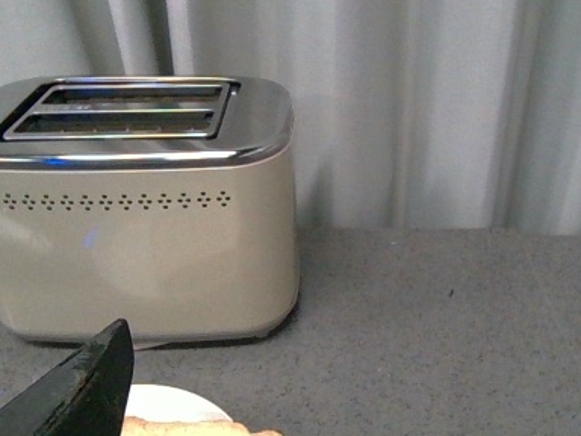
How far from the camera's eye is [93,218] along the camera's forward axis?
0.423 meters

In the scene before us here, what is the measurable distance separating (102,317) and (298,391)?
0.532ft

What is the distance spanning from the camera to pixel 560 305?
1.720 ft

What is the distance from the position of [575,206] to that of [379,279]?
0.229 metres

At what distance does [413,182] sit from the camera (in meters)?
0.654

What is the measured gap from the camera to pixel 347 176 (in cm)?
62.9

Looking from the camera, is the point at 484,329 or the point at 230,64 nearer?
the point at 484,329

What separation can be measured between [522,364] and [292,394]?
181 millimetres

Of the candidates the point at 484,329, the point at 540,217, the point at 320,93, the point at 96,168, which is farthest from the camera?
the point at 540,217

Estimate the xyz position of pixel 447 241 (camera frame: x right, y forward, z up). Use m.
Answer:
(0.162, 0.616, -0.024)

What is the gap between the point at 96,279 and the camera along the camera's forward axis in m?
0.453

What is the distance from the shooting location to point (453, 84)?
22.47 inches

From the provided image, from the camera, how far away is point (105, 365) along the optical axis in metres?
0.089

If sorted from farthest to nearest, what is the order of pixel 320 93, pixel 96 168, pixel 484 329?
1. pixel 320 93
2. pixel 484 329
3. pixel 96 168

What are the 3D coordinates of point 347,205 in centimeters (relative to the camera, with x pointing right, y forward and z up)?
(6.2, 64.9, 1.4)

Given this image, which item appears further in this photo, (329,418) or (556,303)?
(556,303)

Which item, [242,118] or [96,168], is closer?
[96,168]

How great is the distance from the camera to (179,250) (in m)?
0.437

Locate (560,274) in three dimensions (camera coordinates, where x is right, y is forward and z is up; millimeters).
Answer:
(257, 561, -54)

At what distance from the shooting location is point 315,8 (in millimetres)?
548

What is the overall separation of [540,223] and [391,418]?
32.8cm

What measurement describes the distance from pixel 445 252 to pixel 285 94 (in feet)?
0.777

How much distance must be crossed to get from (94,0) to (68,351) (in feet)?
1.033
